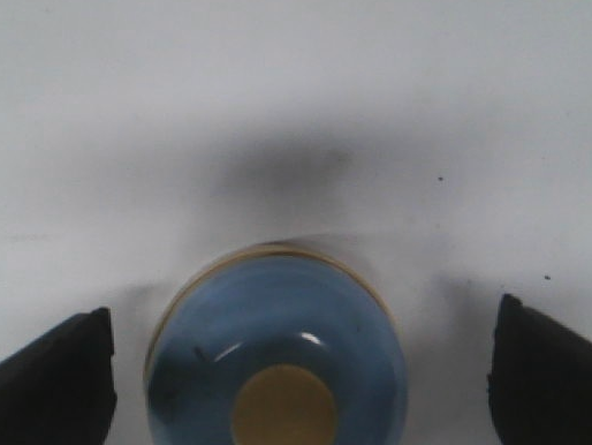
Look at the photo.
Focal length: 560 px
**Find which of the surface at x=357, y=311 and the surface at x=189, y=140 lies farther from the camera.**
surface at x=189, y=140

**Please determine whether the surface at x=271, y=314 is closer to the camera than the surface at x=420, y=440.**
yes

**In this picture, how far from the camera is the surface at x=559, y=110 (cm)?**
15.9

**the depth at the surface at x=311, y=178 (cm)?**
15.4

